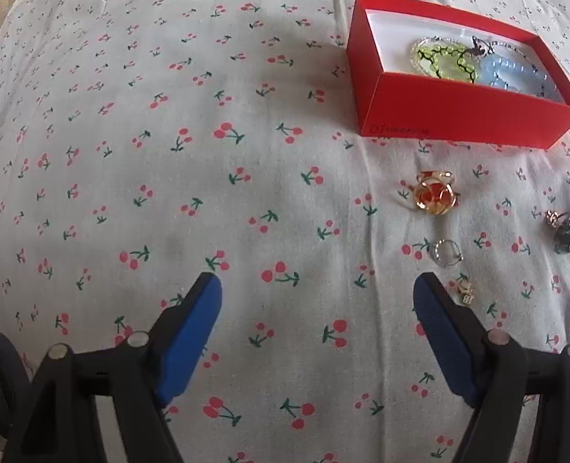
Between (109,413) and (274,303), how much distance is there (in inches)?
4.49

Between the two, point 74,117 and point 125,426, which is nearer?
point 125,426

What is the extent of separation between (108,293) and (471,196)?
222 mm

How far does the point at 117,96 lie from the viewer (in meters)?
0.19

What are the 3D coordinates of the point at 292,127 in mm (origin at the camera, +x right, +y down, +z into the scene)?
(4, -62, 175)

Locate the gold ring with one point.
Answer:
(432, 195)

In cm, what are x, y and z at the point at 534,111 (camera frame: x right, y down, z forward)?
(16.5, -7.6, 13.8)

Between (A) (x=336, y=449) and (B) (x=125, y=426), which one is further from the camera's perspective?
(A) (x=336, y=449)

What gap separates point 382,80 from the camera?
0.445ft

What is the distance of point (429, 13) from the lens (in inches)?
6.46

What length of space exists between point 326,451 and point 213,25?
1.010 feet

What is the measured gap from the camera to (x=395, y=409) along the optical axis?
122mm

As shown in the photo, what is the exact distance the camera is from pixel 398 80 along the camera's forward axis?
0.440ft

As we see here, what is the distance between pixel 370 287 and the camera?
0.15 meters

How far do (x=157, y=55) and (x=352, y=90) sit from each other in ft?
0.53

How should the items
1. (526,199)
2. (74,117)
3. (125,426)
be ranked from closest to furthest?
(125,426) → (526,199) → (74,117)

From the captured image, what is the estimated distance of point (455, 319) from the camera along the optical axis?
78 mm

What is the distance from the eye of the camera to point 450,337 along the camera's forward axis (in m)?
0.08
